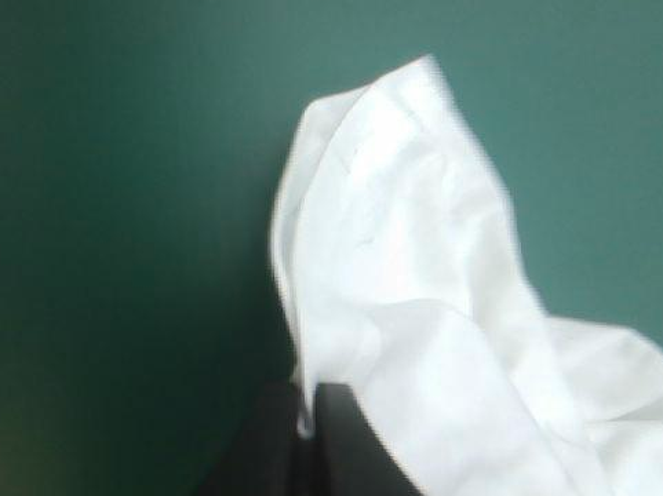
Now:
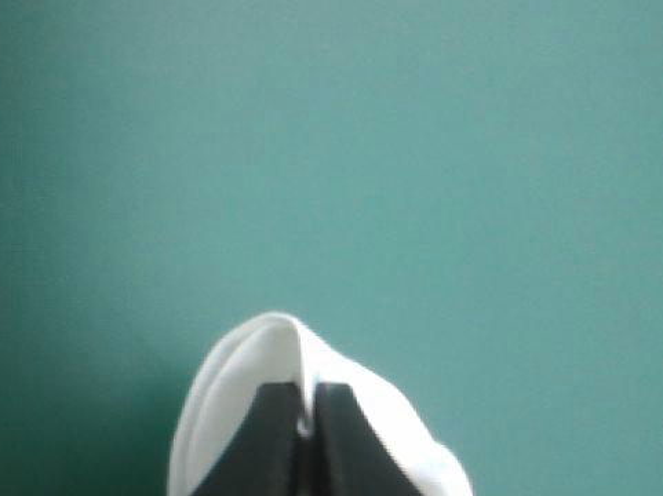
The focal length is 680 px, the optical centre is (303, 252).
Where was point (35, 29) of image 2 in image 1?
out of view
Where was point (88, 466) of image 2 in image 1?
[238, 289]
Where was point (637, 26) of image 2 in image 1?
out of view
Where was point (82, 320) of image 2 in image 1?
[221, 180]
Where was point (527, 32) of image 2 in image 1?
out of view
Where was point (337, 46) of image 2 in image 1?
out of view
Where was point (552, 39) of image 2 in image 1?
out of view
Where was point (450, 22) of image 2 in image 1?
out of view
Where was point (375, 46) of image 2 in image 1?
out of view
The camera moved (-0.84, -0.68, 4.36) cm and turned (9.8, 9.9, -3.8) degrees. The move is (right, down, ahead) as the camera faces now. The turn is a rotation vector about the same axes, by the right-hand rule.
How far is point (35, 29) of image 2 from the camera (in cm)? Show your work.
Match in image 1: out of view, so can't triangulate
Estimated depth ≈ 20.6 cm
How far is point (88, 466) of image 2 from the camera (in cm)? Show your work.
Match in image 1: (238, 289)
Lens distortion: small
With the camera's turn undone = (238, 289) rotated by (-9.8, -9.9, 3.8) degrees = (106, 403)
Shift in y = 403 − 466 = -63 px
Pixels from centre = 403 − 252 = 151 px
Depth = (focal length × move down − pixels from centre × move ahead) ÷ shift = (680 × (-0.68) − 151 × 4.36) ÷ (-63) = (-462.4 − 658.36) ÷ (-63) = -1120.76 ÷ (-63) = 17.8 cm
